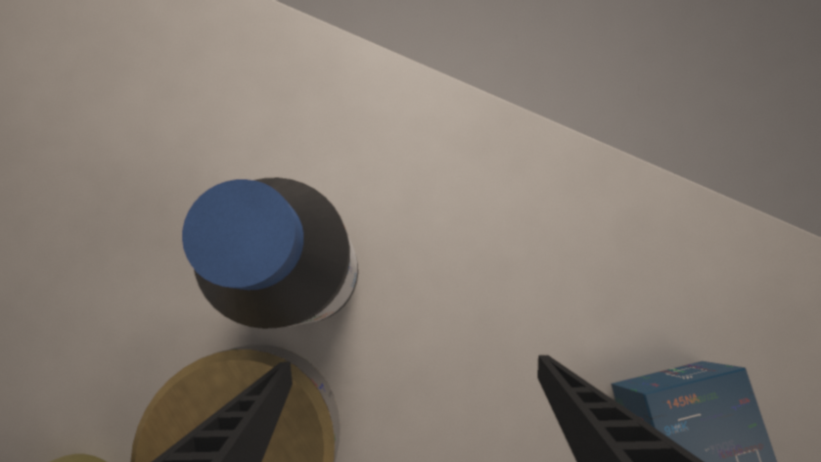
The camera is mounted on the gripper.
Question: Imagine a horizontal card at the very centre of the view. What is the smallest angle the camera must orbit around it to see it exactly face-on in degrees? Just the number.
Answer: 12

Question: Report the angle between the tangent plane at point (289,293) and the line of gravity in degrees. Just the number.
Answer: 32

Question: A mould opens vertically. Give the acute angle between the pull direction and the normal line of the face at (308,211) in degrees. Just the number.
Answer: 58

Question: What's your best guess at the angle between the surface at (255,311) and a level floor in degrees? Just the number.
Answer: 58

